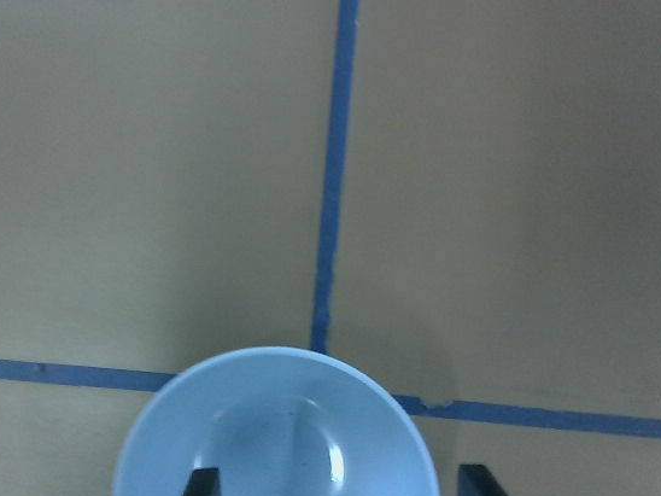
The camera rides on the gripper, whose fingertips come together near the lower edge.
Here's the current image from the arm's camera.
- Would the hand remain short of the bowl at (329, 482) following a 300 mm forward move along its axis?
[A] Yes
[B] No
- [B] No
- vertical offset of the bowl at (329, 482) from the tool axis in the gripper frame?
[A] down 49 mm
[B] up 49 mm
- [A] down 49 mm
